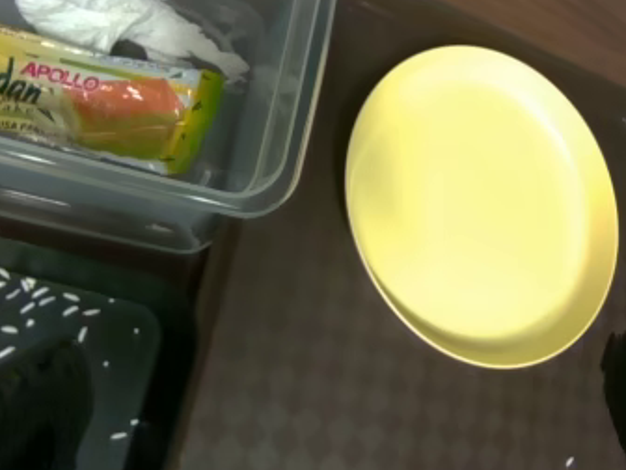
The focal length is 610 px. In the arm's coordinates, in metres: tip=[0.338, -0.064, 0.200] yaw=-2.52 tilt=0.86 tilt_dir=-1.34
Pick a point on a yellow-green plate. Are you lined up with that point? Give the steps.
Yellow-green plate: pixel (483, 206)
Going straight down, the gripper lands at: (157, 350)
Offset right in the image ~ 0.181 m
Offset up in the image ~ 0.084 m
Image right, in the arm's axes = (cos(yaw), sin(yaw)) = (cos(-2.52), sin(-2.52)) = (-0.813, -0.582)
Image up, in the arm's axes = (-sin(yaw), cos(yaw)) = (0.582, -0.813)
Move = offset right * image right + offset up * image up = 0.181 * (-0.813, -0.582) + 0.084 * (0.582, -0.813) = (-0.098, -0.174) m
Target = tip + move = (0.338, -0.064) + (-0.098, -0.174) = (0.240, -0.238) m
Distance to move = sqrt((-0.098)**2 + (-0.174)**2) = 0.200 m
Lined up (within 0.02 m)? 0.200 >= 0.02, so no
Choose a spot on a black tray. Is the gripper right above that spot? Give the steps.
Black tray: pixel (138, 359)
Going straight down, the gripper lands at: (157, 350)
Offset right in the image ~ -0.007 m
Offset up in the image ~ -0.003 m
Image right, in the arm's axes = (cos(yaw), sin(yaw)) = (cos(-2.52), sin(-2.52)) = (-0.813, -0.582)
Image up, in the arm's axes = (-sin(yaw), cos(yaw)) = (0.582, -0.813)
Move = offset right * image right + offset up * image up = -0.007 * (-0.813, -0.582) + (-0.003) * (0.582, -0.813) = (0.004, 0.007) m
Target = tip + move = (0.338, -0.064) + (0.004, 0.007) = (0.342, -0.057) m
Distance to move = sqrt(0.004**2 + 0.007**2) = 0.008 m
Lined up (within 0.02 m)? 0.008 < 0.02, so yes
